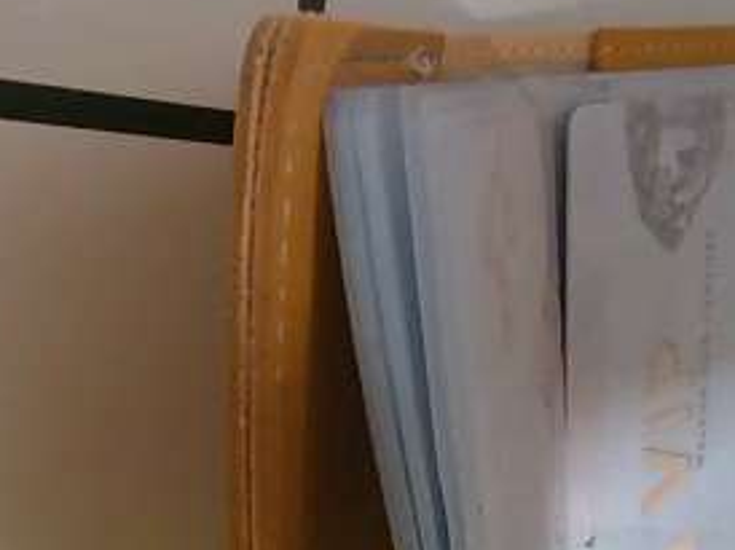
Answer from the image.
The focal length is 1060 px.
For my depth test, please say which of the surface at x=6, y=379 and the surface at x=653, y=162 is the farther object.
The surface at x=653, y=162
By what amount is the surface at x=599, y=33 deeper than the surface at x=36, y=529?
4.7 centimeters
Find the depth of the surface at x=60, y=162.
10.8 centimeters
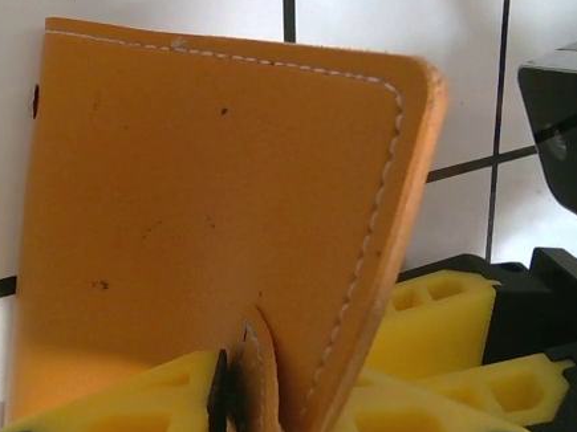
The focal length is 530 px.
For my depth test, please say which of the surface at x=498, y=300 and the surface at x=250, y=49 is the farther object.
The surface at x=498, y=300
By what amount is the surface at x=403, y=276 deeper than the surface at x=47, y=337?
6.8 centimeters
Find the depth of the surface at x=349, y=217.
6.1 centimeters
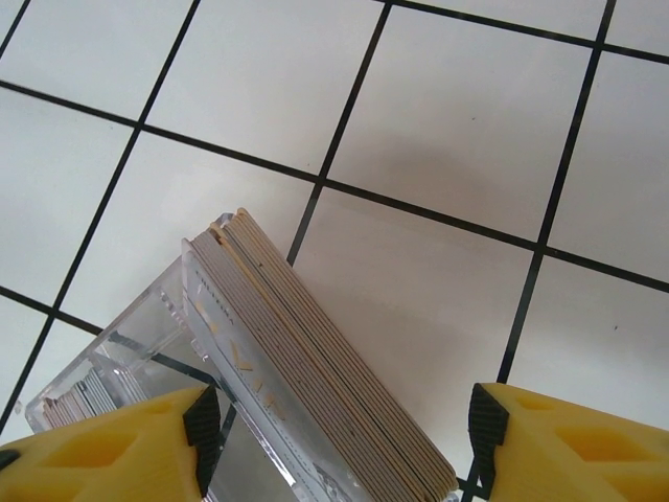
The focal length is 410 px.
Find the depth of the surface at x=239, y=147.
19.9 centimeters
